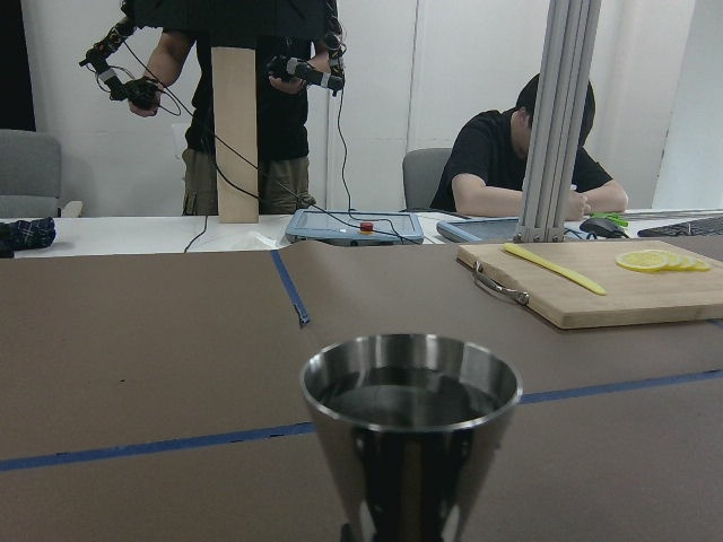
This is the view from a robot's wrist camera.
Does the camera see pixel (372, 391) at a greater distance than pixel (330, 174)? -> No.
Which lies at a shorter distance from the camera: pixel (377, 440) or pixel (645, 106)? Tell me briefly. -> Pixel (377, 440) sits closer.
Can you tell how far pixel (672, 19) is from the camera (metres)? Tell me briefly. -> Somewhere near 2.27 meters.
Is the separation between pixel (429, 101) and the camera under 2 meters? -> No.
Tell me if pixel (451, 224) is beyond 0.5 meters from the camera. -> Yes.
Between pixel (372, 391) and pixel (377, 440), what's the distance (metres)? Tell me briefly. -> Best guess: 0.06 meters.
